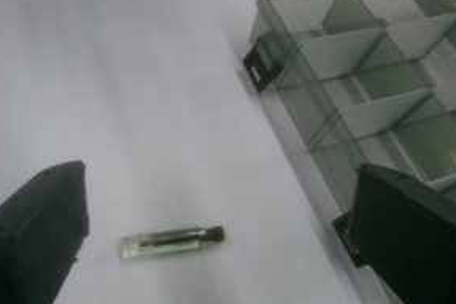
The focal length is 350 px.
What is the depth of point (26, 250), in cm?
6.5
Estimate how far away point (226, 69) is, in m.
0.24
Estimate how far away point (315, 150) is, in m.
0.20
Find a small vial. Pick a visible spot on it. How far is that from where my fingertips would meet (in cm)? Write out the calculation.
Where the fingertips would meet: at (215, 176), depth ≈ 11.2 cm
Small vial: at (170, 244), depth ≈ 17.4 cm
Ahead = object depth − fingertip depth = 17.4 − 11.2 = 6.2 cm
Right of the fingertips ≈ -1.8 cm
Down from the fingertips ≈ 3.8 cm
Distance = √(ahead² + right² + down²) = √(6.2² + (-1.8)² + 3.8²) = 7.5 cm
